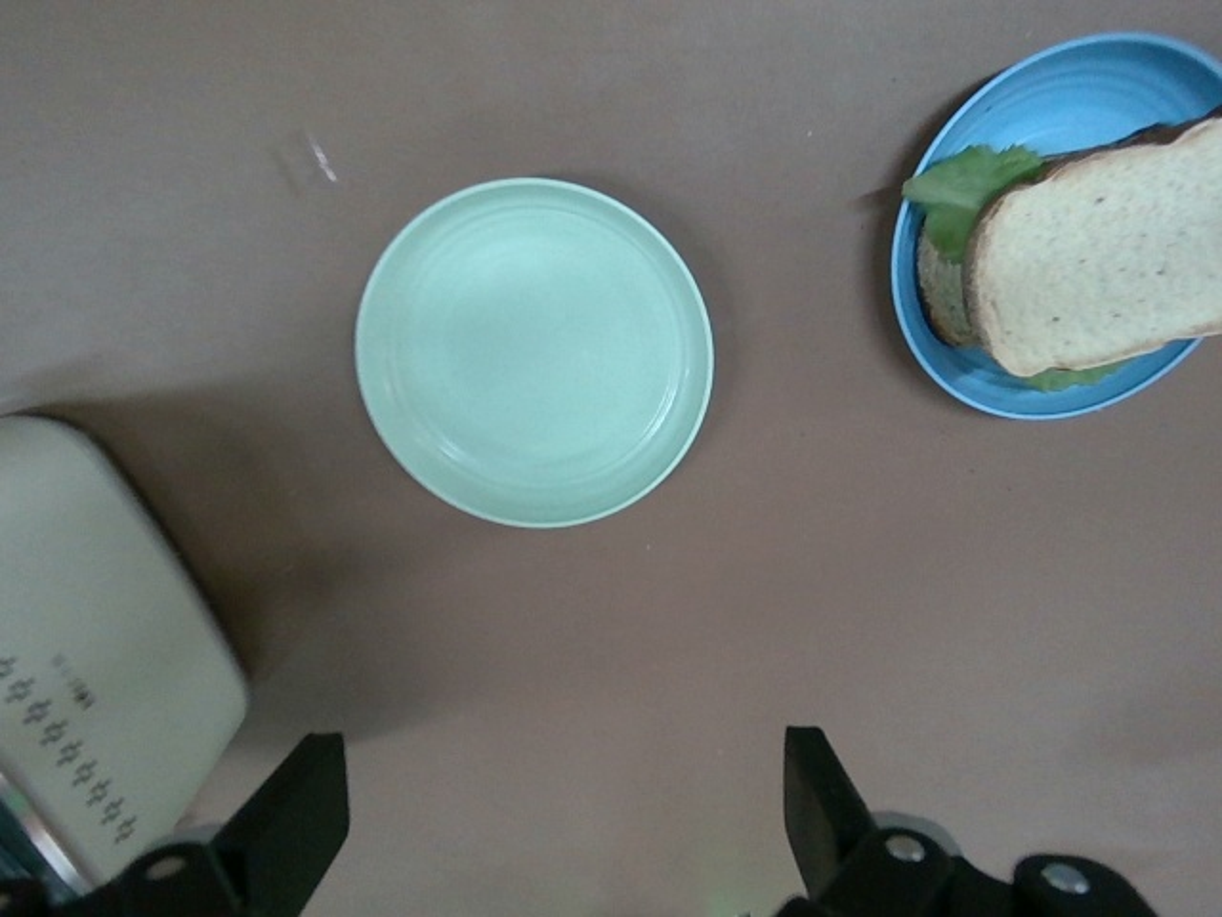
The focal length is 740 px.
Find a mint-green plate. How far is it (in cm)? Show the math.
Pixel: (537, 352)
Opposite edges: (408, 226), (661, 480)
Size in pixels = √((661 − 408)² + (480 − 226)²) = 359 px
Real size ≈ 19.9 cm
Distance from the camera = focal length × real size ÷ size in pixels = 740 × 19.9 ÷ 359 = 41.0 cm
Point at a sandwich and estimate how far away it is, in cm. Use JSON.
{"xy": [1104, 251], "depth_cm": 36.2}
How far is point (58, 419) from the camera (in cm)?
44.4
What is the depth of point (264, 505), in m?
0.469
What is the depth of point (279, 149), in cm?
39.2
